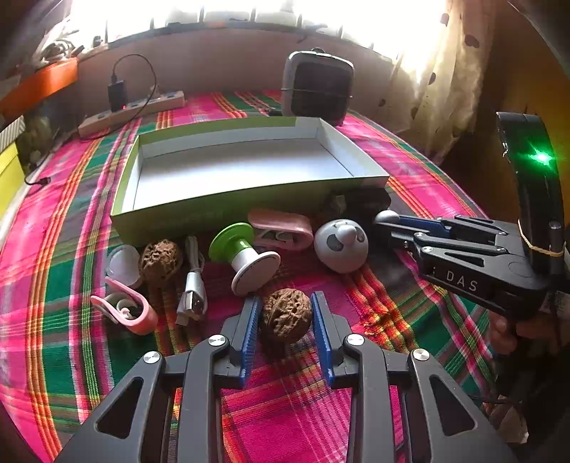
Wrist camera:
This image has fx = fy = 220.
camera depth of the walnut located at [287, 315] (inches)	4.1
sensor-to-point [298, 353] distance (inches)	4.5
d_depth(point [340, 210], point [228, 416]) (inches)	3.2
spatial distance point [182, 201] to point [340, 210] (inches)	4.5
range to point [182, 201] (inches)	5.1
